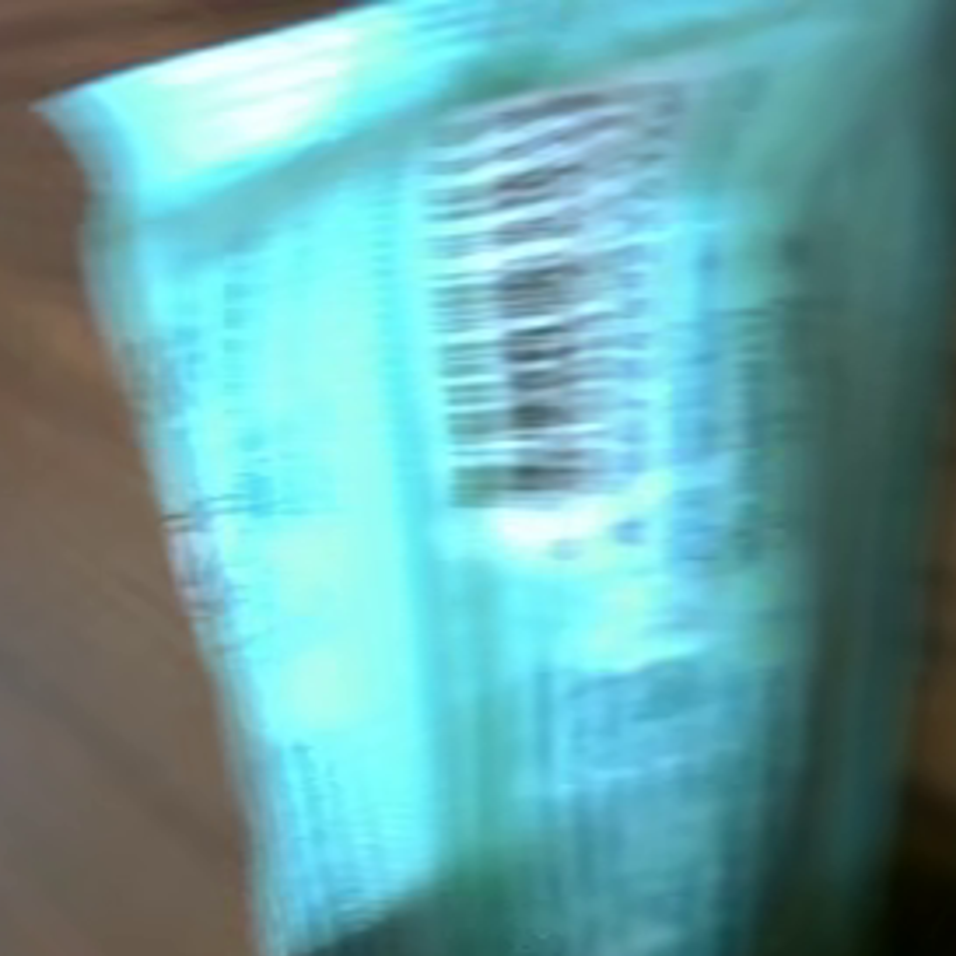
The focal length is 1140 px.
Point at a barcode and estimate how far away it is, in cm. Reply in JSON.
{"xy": [548, 169], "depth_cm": 6.8}
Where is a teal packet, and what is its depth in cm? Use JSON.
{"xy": [527, 246], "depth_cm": 6.9}
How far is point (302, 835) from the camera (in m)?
0.091
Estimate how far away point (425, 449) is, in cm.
7.7
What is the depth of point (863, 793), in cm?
8.6
